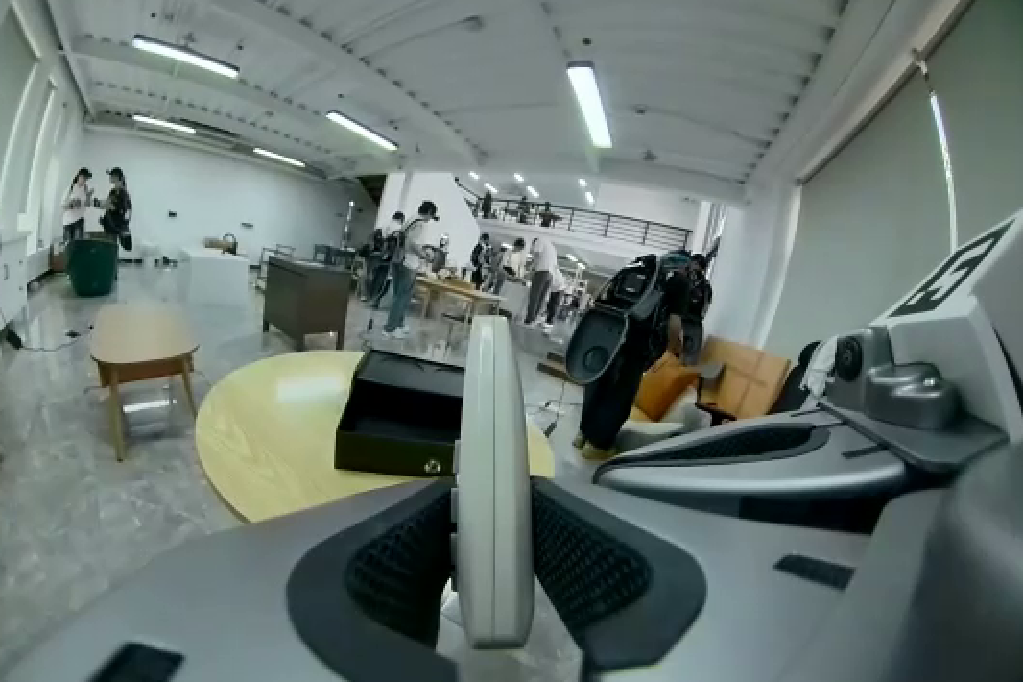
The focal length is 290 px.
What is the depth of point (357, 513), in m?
0.074
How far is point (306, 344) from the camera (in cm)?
250.5
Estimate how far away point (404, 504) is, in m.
0.084
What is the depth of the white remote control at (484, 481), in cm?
9.9
